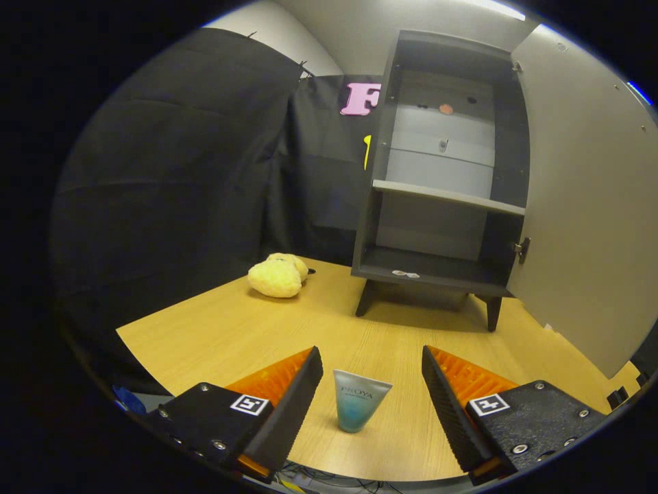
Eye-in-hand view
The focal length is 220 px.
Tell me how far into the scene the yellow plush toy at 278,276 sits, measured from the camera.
roughly 18.9 in
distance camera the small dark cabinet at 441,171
roughly 23.3 in
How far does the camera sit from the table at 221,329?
roughly 13.9 in
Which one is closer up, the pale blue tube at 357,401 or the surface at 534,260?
the pale blue tube at 357,401
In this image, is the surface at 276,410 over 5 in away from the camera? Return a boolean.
false
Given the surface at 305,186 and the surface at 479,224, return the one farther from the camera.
the surface at 305,186
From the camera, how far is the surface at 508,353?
roughly 10.9 in
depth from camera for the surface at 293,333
roughly 14.6 in
